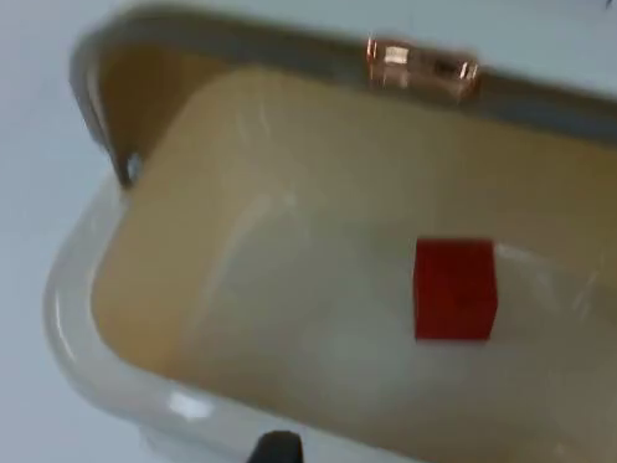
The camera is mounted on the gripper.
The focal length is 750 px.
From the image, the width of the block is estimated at 5.0 cm.
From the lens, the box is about 37.6 cm away.
